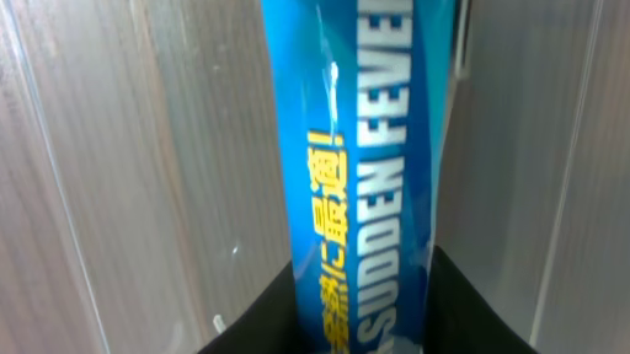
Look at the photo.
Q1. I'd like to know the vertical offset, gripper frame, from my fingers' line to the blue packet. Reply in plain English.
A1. Around 5.8 cm up, I think.

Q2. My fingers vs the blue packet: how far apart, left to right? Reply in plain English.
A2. From here, 0.3 cm right.

